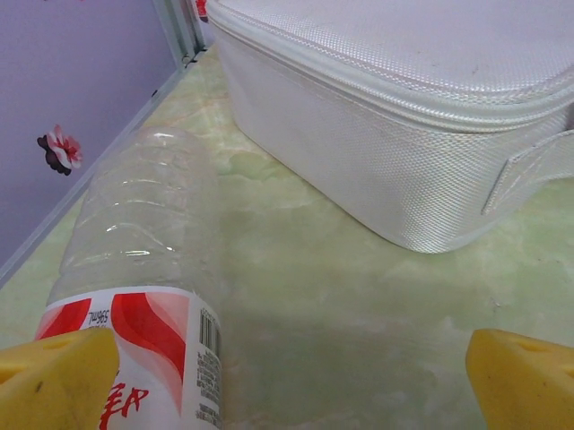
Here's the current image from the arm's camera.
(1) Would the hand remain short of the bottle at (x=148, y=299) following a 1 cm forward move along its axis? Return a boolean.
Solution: true
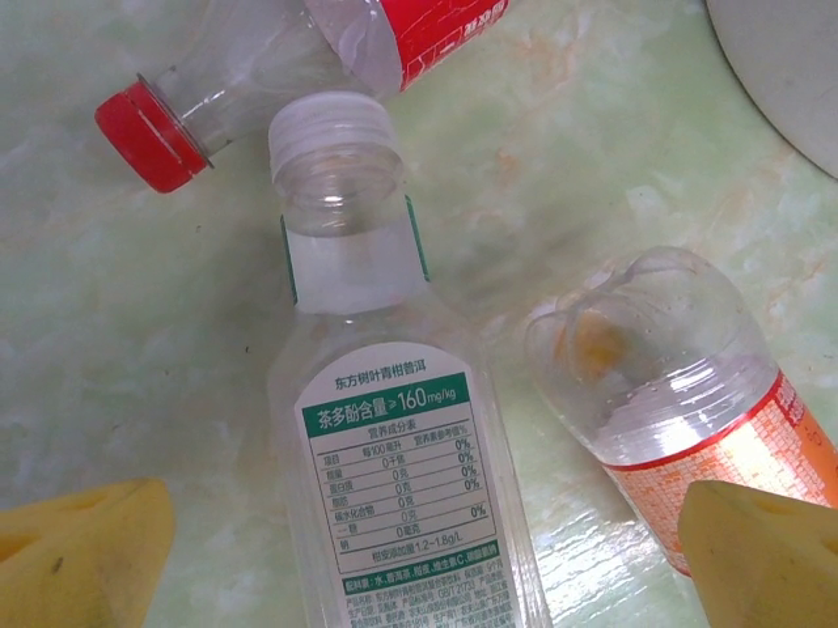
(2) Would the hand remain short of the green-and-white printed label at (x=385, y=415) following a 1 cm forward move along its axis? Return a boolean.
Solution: true
